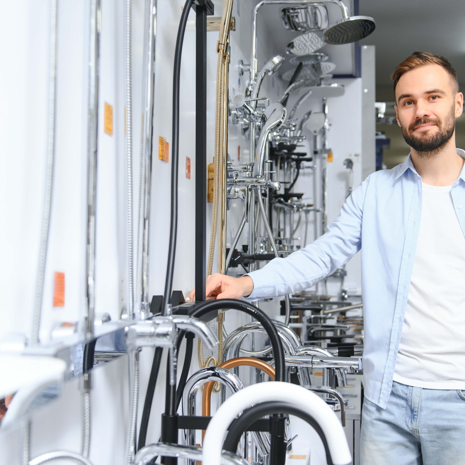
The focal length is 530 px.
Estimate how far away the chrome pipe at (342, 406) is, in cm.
114.8
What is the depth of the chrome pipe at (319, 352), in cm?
131.8
